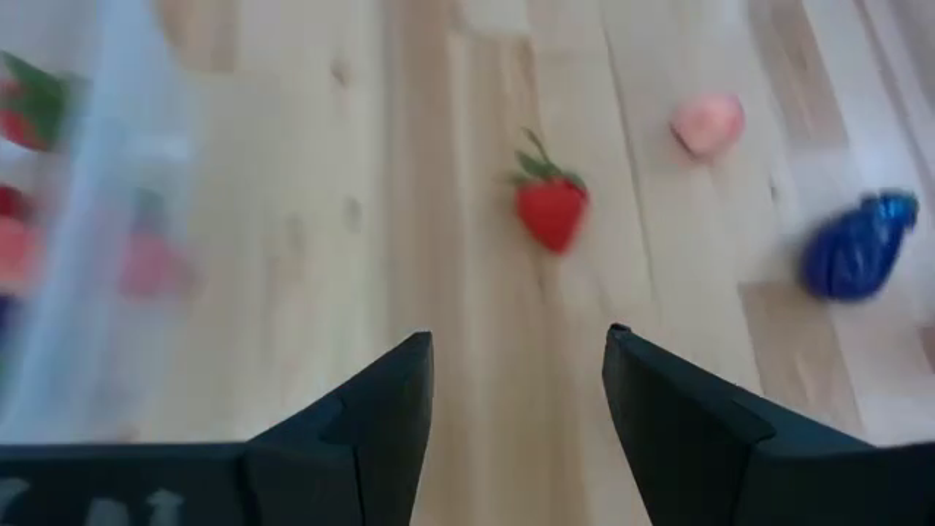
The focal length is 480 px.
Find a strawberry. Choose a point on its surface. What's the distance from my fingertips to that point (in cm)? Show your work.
Where the fingertips would meet: at (515, 351), depth ≈ 11.0 cm
Strawberry: at (34, 94), depth ≈ 18.5 cm
Forward = object depth − fingertip depth = 18.5 − 11.0 = 7.5 cm
Right of the fingertips ≈ -18.3 cm
Down from the fingertips ≈ -8.8 cm
Distance = √(forward² + right² + down²) = √(7.5² + (-18.3)² + (-8.8)²) = 21.6 cm
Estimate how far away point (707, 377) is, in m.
0.079
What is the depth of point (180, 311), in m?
0.195
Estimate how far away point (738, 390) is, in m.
0.073
